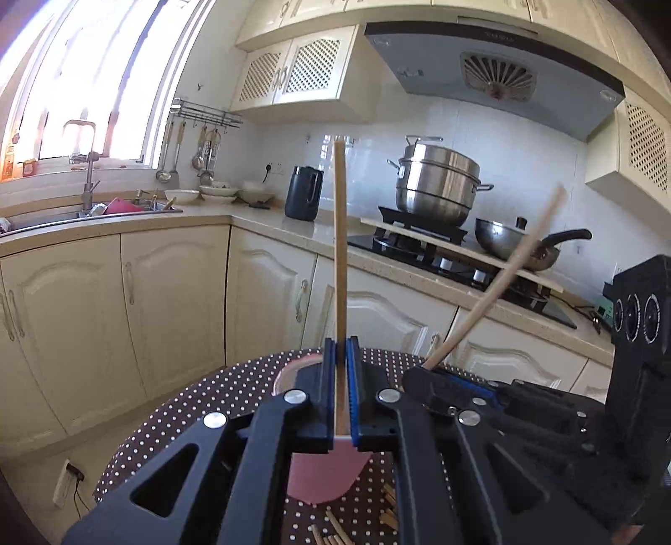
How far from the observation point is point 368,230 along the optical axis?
1.097 metres

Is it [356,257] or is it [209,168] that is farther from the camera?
[209,168]

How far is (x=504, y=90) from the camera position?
1.991 feet

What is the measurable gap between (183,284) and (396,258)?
70.5 centimetres

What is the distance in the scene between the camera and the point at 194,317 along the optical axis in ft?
2.844

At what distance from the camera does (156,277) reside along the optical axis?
0.678m

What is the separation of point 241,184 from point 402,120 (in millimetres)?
1010

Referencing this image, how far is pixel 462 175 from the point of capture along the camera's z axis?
2.239 feet

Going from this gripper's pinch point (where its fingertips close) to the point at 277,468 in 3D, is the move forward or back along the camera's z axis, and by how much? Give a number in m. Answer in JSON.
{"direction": "back", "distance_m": 0.083}

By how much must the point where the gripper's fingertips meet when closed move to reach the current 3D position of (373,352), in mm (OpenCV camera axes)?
(59, 81, 273)

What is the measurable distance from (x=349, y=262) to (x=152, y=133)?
122.9 centimetres

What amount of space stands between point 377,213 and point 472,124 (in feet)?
2.115

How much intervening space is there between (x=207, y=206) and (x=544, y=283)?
1254 mm

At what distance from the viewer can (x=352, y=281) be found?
679mm

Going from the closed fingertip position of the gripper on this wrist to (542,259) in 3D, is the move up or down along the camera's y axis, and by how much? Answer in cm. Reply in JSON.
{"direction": "up", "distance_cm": 9.4}

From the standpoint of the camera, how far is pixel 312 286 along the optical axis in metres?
0.747

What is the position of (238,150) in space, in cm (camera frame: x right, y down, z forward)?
(-59.8, -79.0, 134.2)

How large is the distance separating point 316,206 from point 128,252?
758 millimetres

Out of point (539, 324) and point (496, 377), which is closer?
point (539, 324)

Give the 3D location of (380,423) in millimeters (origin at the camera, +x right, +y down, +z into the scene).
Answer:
(13, 42, 68)

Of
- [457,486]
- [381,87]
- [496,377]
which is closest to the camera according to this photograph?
[457,486]

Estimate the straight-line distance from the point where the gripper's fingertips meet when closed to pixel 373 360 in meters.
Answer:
0.271

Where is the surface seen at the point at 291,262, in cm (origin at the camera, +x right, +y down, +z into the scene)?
(-13.9, -5.6, 77.3)

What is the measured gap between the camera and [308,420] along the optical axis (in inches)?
2.77

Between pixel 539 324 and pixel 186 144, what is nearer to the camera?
pixel 539 324

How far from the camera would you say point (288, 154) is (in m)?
1.403

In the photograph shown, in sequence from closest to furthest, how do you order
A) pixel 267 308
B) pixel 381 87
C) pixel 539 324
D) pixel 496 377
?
1. pixel 539 324
2. pixel 496 377
3. pixel 267 308
4. pixel 381 87
